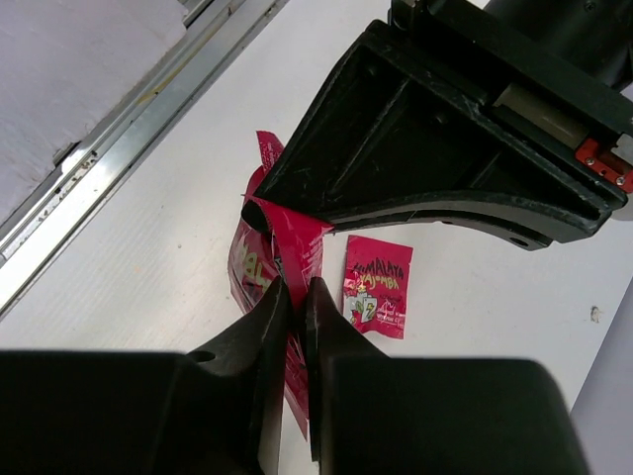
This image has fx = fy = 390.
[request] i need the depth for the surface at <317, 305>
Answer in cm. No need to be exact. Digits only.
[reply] 11
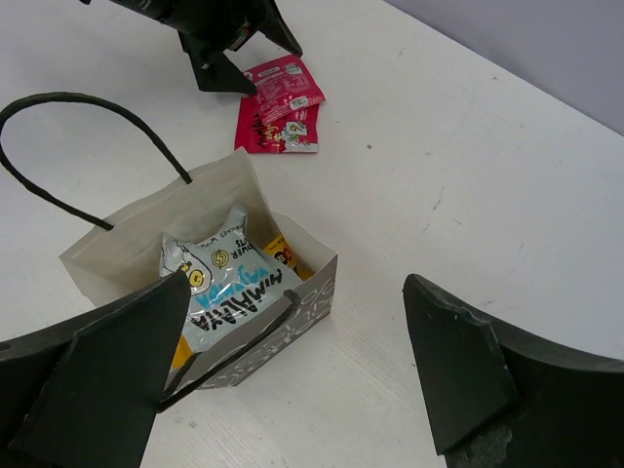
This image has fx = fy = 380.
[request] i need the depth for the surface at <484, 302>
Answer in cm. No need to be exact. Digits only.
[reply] 42
